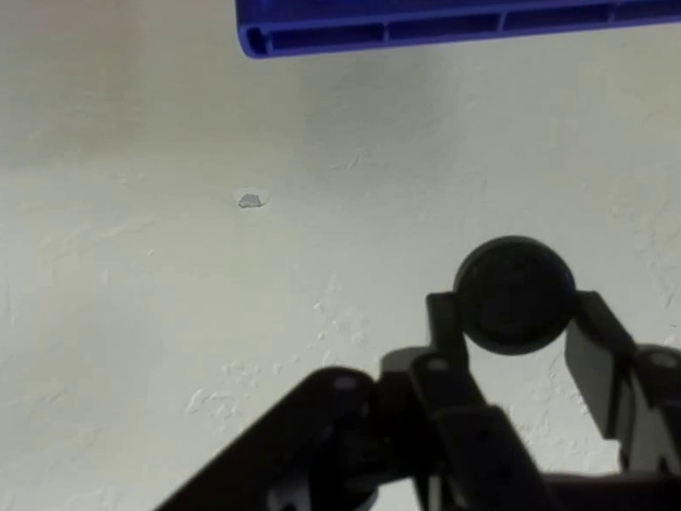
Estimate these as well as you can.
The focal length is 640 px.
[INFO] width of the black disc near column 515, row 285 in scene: 2.9 centimeters
